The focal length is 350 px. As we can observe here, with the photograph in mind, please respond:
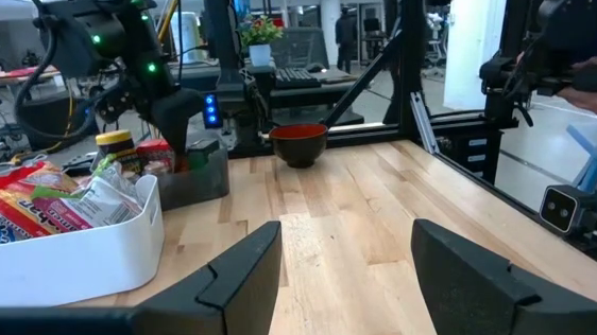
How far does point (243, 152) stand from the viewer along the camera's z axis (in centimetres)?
76.4

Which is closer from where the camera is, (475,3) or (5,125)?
(475,3)

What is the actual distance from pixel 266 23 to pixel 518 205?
1.050 metres

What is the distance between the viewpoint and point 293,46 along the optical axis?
76.59 inches

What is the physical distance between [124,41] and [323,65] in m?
1.717

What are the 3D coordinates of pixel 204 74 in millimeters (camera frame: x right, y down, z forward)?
(-320, -319, 1203)

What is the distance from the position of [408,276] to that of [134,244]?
0.922ft

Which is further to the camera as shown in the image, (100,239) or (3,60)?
(3,60)

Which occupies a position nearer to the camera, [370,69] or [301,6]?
[370,69]

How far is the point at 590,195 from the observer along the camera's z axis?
360mm

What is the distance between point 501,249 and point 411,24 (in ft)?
1.652

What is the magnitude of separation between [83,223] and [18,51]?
5.520 meters

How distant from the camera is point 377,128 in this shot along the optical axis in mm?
828

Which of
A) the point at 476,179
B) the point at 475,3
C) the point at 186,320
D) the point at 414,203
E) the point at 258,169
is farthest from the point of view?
the point at 475,3

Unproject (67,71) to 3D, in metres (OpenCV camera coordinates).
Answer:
(-0.254, -0.106, 0.392)

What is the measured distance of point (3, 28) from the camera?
437.4 centimetres

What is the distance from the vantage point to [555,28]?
0.360m

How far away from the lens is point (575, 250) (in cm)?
35.6

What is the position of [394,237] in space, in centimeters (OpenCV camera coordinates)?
(11.8, 8.7, 41.5)

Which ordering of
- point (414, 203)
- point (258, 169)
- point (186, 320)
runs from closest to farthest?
point (186, 320) → point (414, 203) → point (258, 169)

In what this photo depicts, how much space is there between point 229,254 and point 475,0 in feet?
13.941

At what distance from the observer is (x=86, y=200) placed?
340 millimetres

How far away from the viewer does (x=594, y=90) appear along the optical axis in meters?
0.354
